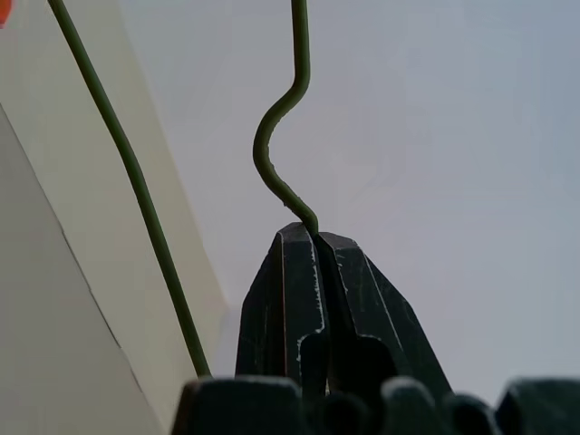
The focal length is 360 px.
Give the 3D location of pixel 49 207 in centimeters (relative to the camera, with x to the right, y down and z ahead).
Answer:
(-21.5, -0.7, 32.2)

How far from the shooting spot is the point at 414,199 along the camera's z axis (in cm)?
59.1

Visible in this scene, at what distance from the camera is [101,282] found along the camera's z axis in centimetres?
36.2

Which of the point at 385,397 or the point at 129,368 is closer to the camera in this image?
the point at 385,397

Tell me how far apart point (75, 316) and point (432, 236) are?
0.526 meters

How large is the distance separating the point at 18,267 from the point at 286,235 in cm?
28.1

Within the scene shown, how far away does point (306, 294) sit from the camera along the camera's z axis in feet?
0.214

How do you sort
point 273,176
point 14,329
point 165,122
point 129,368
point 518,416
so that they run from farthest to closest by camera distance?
1. point 165,122
2. point 129,368
3. point 14,329
4. point 273,176
5. point 518,416

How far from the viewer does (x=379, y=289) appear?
2.67 inches

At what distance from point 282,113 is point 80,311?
0.326m

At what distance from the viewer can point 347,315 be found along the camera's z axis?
6.2cm

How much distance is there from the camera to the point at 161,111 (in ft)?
1.854

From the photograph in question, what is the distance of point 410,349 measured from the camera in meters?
0.060

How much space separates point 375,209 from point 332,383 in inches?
21.79

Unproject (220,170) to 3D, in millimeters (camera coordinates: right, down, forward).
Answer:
(-107, -75, 592)

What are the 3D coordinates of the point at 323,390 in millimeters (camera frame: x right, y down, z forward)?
(7, 31, 64)

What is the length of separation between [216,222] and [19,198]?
345 millimetres

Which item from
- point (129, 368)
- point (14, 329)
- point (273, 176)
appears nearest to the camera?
point (273, 176)

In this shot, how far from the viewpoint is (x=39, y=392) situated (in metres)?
0.259

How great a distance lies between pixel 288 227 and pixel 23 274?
280 millimetres

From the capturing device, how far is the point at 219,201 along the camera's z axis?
609mm

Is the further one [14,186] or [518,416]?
[14,186]

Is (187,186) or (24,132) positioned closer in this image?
(24,132)
